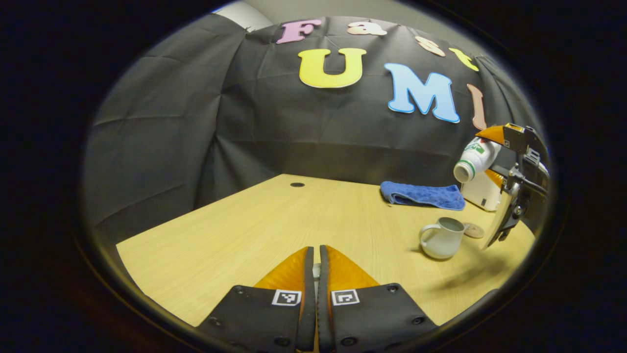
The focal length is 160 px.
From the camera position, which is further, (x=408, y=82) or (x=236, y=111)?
(x=236, y=111)

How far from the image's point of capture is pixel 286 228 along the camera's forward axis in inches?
12.73

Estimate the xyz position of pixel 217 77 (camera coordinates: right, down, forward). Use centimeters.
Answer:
(-58.5, -69.9, 61.0)

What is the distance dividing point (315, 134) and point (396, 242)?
1.963 feet

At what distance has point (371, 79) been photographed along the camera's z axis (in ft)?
1.856

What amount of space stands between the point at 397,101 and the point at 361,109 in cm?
18.4

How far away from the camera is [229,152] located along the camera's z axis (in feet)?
2.576

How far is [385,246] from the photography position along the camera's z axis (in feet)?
0.851

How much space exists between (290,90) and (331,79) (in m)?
0.214

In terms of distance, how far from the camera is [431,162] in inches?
22.07

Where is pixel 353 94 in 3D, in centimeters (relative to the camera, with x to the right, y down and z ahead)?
(18.6, -43.9, 60.8)

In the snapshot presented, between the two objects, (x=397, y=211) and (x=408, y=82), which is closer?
(x=397, y=211)

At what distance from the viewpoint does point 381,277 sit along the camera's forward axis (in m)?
0.180

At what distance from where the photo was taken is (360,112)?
618mm

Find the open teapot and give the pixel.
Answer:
(442, 238)

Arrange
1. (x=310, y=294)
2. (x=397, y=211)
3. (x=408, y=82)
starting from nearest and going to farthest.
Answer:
1. (x=310, y=294)
2. (x=397, y=211)
3. (x=408, y=82)

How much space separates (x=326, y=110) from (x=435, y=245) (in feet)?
2.295

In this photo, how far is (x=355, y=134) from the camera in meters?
0.646

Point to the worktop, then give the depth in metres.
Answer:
(274, 220), 0.352 metres
